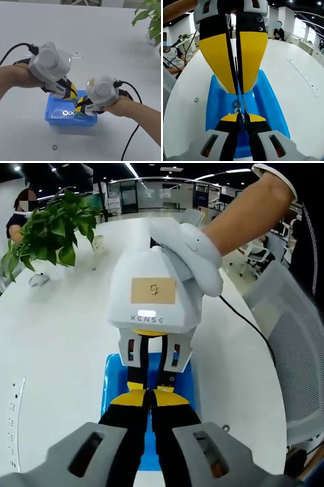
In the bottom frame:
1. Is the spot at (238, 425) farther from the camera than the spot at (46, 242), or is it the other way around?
The spot at (46, 242) is the farther one.
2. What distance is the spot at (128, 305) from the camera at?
Close to 8.2 centimeters.
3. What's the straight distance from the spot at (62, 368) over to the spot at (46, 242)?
It's about 36.3 centimeters.
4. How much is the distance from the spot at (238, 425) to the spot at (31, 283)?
82.8 centimeters
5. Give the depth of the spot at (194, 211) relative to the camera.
I'd estimate 82.2 centimeters.
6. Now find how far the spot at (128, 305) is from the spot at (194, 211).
Roughly 116.3 centimeters.
